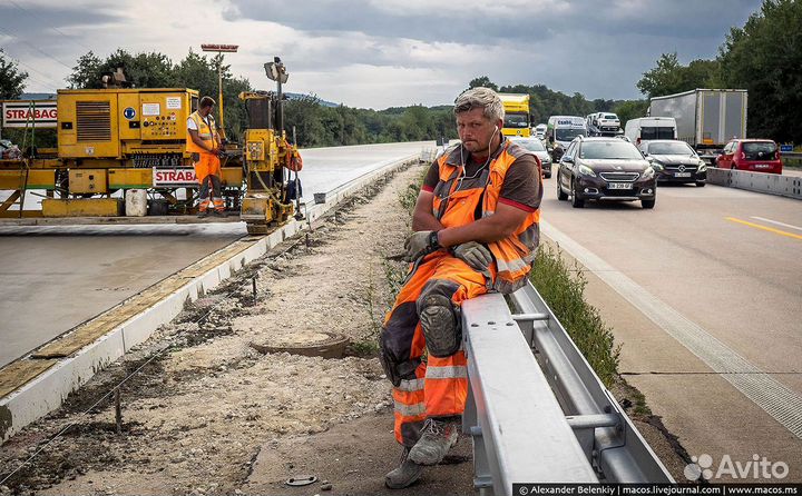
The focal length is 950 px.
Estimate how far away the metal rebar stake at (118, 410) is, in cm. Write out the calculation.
Edges: (117, 387), (118, 432)
Physical size ≈ 27.7 cm
Size in pixels = sqrt((118 - 117)^2 + (432 - 387)^2) = 45 px
Distance = focal length * physical size / size in pixels = 950 * 27.7 / 45 = 584.8 cm
